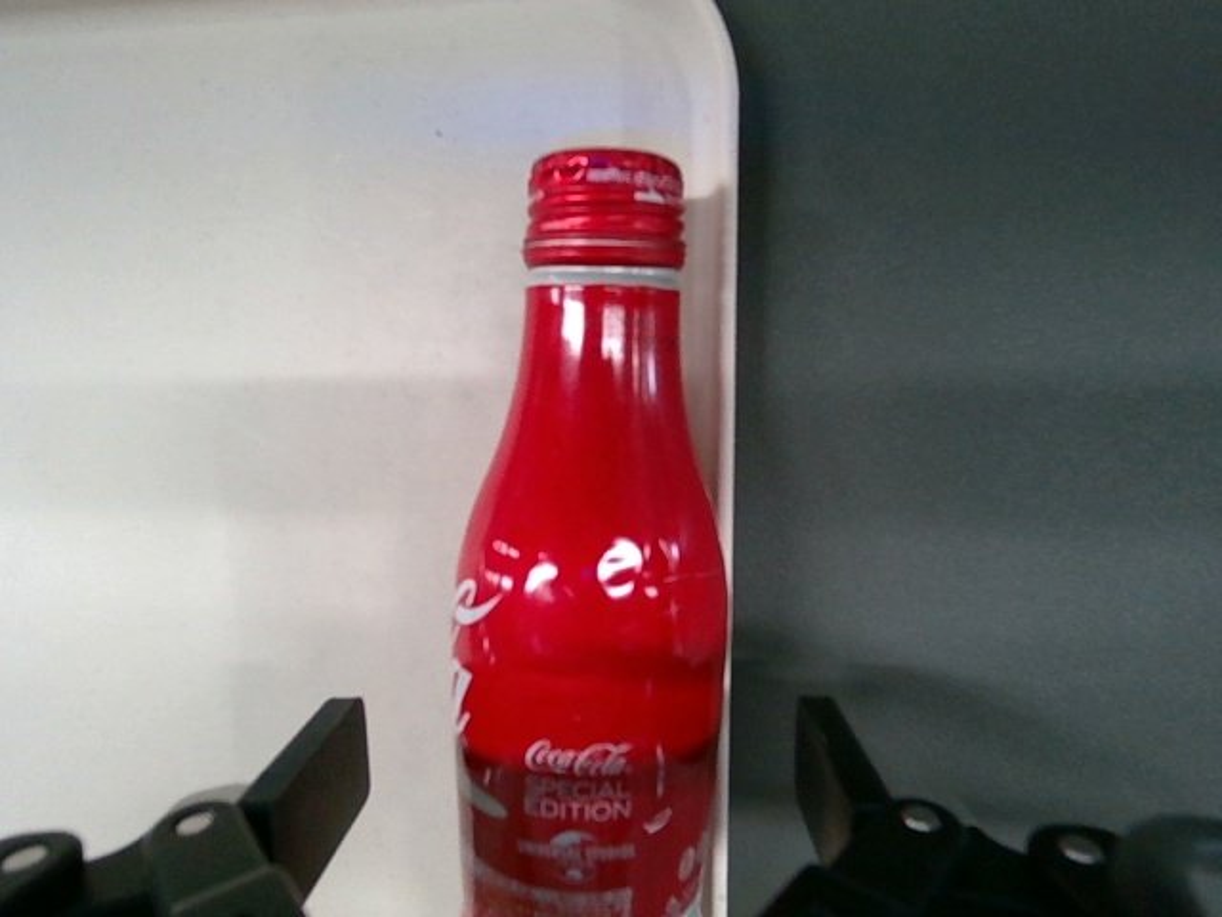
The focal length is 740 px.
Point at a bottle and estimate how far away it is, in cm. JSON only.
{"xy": [592, 568], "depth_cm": 12.8}
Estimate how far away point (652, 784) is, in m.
0.133
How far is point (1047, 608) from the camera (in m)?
0.162
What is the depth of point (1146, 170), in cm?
14.8
